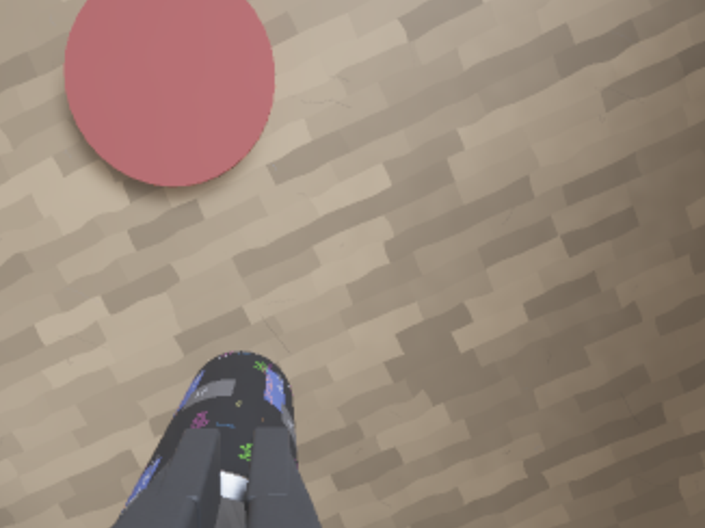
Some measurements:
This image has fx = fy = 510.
The camera is separated from the spot at pixel <572, 228> by 27.1 cm.
In this image, the depth of the spot at pixel <193, 195> is roughly 24.2 cm.
The camera is separated from the coaster @ <169, 74> by 23.3 cm.
The nearer to the camera, of the spot at pixel <31, 167> and the spot at pixel <693, 481>, is the spot at pixel <31, 167>.
The estimated depth of the spot at pixel <331, 388> from the camera is 26.0 cm.
